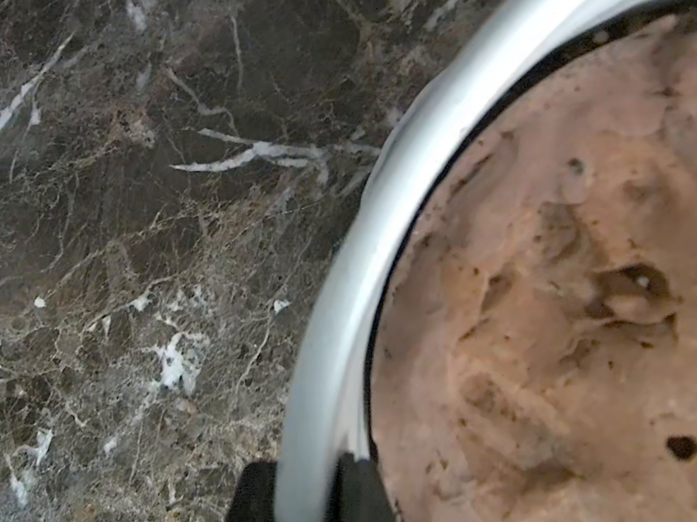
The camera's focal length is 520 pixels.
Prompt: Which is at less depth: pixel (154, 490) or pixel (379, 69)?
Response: pixel (379, 69)

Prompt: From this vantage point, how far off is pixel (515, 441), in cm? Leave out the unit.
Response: 11.2

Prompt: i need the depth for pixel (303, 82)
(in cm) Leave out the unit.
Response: 24.5

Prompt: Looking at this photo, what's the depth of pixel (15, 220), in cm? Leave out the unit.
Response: 27.7

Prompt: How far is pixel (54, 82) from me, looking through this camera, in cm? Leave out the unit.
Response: 26.4

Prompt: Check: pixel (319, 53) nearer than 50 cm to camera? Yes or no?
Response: yes

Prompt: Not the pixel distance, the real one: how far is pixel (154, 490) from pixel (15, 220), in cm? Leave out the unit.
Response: 15.6

